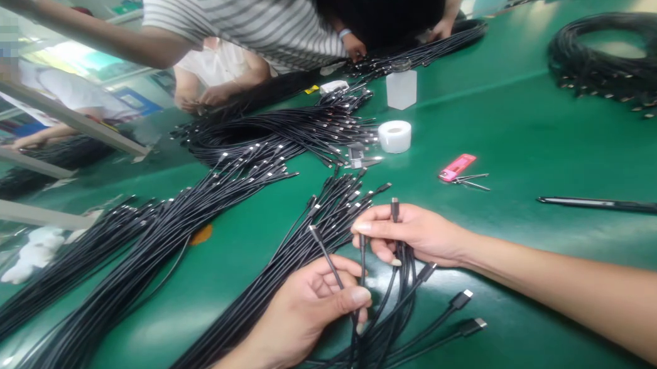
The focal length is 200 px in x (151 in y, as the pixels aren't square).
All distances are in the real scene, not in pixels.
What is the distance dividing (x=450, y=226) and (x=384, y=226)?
70 millimetres

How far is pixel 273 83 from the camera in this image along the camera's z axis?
0.805 metres

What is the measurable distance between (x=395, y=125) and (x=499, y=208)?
0.806ft

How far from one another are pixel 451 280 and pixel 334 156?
0.333 m

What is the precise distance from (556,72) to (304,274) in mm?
778

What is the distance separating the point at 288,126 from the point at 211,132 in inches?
9.44

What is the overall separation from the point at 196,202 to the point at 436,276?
439 mm

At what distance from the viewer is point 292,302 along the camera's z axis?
0.649 ft

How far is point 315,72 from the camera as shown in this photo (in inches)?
31.78

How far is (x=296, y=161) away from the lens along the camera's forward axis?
46.0 centimetres

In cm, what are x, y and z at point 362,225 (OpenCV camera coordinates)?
(3.9, 6.0, 22.2)

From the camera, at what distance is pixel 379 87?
24.10 inches

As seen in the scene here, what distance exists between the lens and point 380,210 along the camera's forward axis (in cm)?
24.8

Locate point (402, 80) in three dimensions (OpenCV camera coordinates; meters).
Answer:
(0.168, -0.308, 0.422)

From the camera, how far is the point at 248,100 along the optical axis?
2.428 ft

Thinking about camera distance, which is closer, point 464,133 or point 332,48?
point 464,133

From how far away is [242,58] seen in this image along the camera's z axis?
0.868 meters

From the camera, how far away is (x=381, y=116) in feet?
1.595

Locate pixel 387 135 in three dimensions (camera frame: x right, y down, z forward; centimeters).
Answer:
(11.5, -12.4, 36.9)
